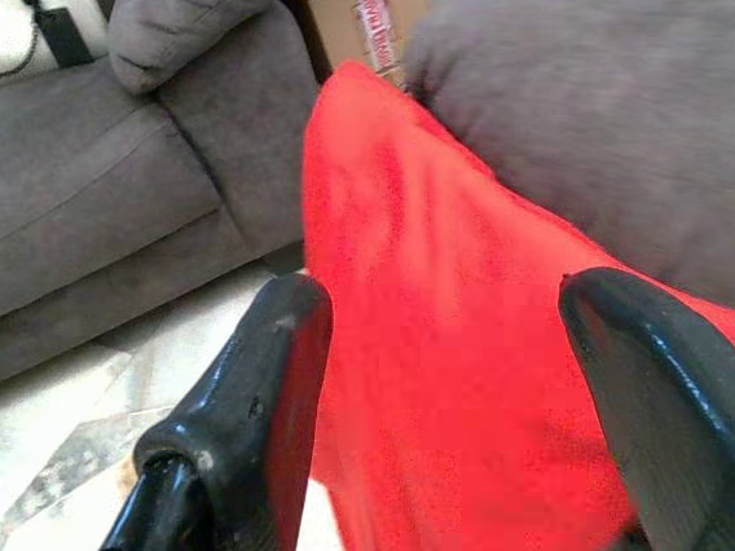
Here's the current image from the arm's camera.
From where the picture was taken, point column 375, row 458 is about 11.6in away.
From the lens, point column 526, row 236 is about 7.4in away.
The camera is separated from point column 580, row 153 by 8.4in.
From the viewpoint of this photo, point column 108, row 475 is 32.0in away.
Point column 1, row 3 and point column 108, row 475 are 30.9in apart.
